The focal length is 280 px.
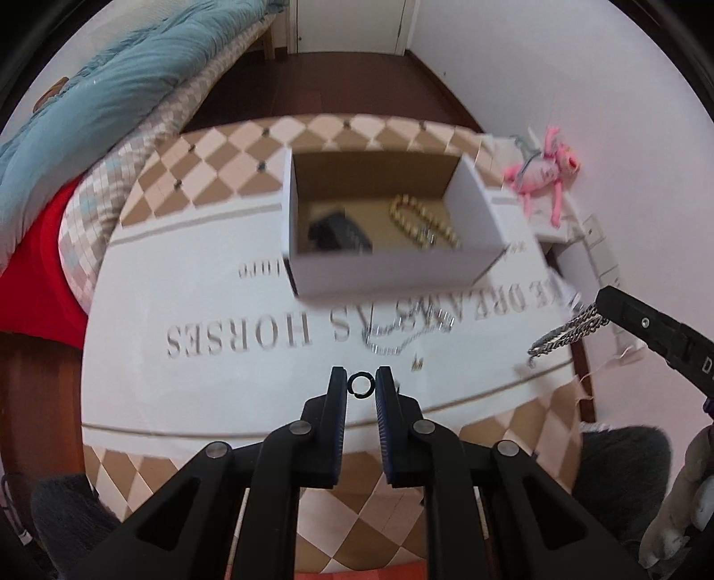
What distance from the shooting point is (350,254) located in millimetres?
184

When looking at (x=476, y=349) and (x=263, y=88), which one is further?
(x=263, y=88)

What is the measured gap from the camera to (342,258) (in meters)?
0.19

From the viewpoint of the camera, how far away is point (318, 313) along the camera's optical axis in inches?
9.45

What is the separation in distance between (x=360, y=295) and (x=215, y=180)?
0.786 feet

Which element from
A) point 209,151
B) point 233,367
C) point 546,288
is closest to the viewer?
point 233,367

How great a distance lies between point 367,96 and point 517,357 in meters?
1.49

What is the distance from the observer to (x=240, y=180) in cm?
29.2

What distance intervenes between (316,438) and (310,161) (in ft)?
0.79

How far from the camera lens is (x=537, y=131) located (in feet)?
2.26

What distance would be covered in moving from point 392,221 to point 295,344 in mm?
161

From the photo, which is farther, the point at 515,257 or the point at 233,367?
the point at 515,257

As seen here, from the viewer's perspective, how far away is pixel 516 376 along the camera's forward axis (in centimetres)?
23.4

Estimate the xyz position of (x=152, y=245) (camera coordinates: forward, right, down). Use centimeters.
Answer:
(24.9, -24.1, -6.7)

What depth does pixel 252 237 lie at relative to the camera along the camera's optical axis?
0.26 m

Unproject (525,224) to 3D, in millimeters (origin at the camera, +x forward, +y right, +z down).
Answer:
(312, 226, -107)

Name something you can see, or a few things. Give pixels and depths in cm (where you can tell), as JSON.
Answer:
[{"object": "small black ring", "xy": [359, 384]}, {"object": "teal quilt", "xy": [89, 103]}, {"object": "gold bead bracelet", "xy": [422, 221]}, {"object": "open white cardboard box", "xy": [393, 268], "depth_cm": 21.0}]

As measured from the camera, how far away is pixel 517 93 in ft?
2.29
